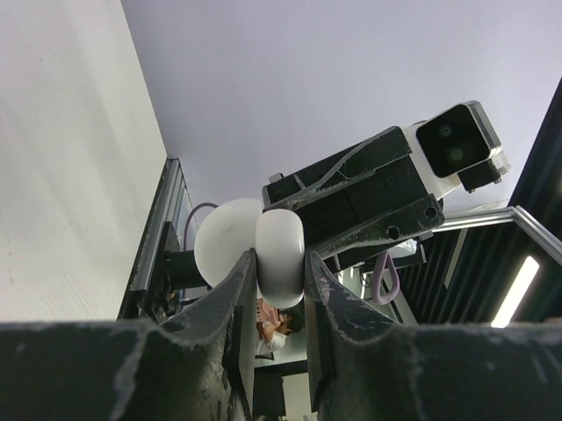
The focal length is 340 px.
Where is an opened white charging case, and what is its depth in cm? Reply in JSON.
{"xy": [279, 256], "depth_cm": 13.7}
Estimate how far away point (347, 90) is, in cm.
73.7
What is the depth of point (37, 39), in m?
0.300
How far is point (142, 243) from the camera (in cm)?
50.2
